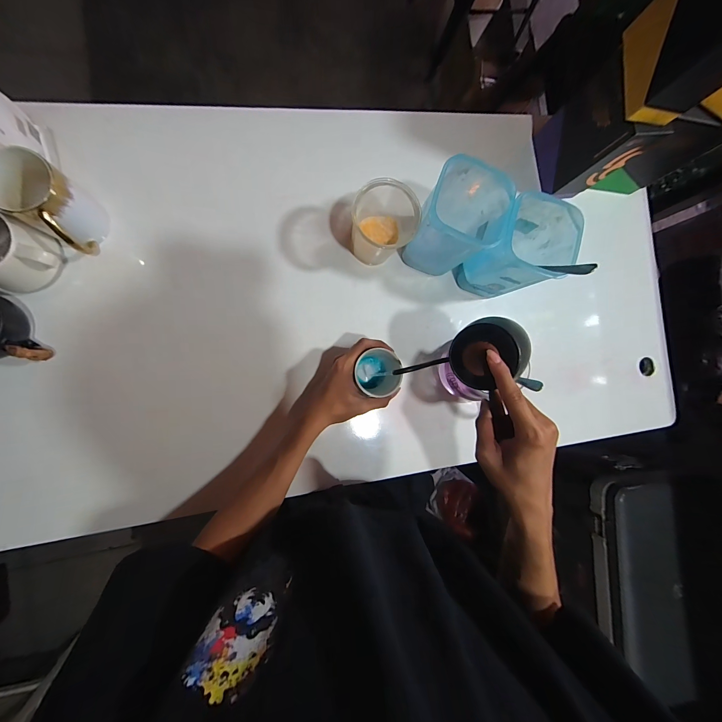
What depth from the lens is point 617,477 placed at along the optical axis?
26.62 inches

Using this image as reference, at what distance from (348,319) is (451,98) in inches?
47.98

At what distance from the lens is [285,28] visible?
4.534 ft

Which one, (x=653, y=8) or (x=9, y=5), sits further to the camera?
(x=9, y=5)

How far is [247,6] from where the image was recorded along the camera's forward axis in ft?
4.315

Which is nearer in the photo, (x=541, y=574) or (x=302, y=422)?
(x=541, y=574)

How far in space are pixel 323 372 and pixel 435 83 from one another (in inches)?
55.56

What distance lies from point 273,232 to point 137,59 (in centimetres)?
146.8

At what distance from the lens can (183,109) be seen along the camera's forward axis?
0.438m

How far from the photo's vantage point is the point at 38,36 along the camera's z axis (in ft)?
3.790

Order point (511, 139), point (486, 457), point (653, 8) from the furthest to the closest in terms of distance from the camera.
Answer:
point (511, 139) > point (653, 8) > point (486, 457)

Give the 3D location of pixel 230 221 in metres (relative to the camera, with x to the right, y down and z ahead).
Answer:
(-0.198, -0.211, 0.471)

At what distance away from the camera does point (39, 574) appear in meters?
1.080

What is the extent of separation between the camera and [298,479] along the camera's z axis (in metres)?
0.448

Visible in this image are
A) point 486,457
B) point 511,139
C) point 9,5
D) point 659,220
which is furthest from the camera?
point 9,5

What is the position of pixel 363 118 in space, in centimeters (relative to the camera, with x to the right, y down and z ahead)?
(0.4, -37.0, 47.7)

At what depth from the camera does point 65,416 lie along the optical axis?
0.406 m

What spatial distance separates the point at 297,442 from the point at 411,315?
263 millimetres

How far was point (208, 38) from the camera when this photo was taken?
1317 millimetres

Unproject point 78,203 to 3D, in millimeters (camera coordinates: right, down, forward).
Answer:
(-377, -210, 415)

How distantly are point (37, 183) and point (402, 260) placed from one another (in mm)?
464

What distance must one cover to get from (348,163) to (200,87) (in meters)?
1.379

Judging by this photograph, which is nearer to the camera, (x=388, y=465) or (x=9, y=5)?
(x=388, y=465)
